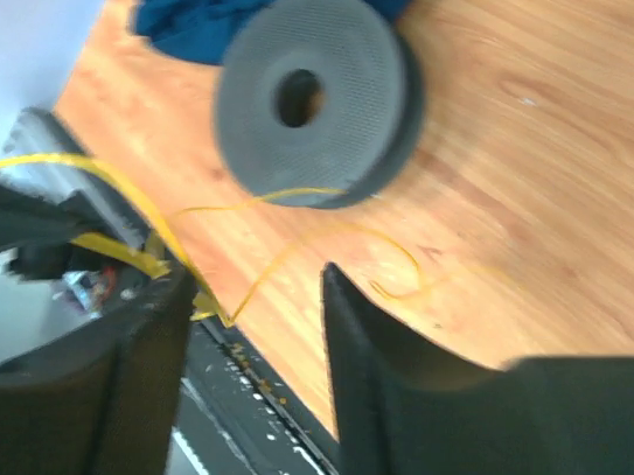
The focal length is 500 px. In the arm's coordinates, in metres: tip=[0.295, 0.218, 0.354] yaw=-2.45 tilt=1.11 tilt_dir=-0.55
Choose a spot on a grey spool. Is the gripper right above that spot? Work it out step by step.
Grey spool: pixel (317, 43)
Going straight down, the gripper lands at: (483, 280)
Error right in the picture ≈ -0.114 m
Error up in the picture ≈ 0.210 m
Picture right, in the arm's axes = (cos(yaw), sin(yaw)) = (cos(-2.45), sin(-2.45)) = (-0.770, -0.638)
Picture up, in the arm's axes = (-sin(yaw), cos(yaw)) = (0.638, -0.770)
Move = error right * picture right + error up * picture up = -0.114 * (-0.770, -0.638) + 0.210 * (0.638, -0.770) = (0.222, -0.089) m
New position = tip + move = (0.295, 0.218) + (0.222, -0.089) = (0.517, 0.129) m
Length of the move = sqrt(0.222^2 + (-0.089)^2) = 0.239 m
Lined up (within 0.02 m)? 0.239 >= 0.02, so no
